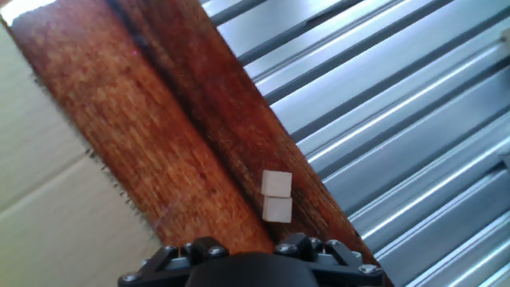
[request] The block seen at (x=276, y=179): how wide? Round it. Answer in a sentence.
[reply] I'd say 2 cm.
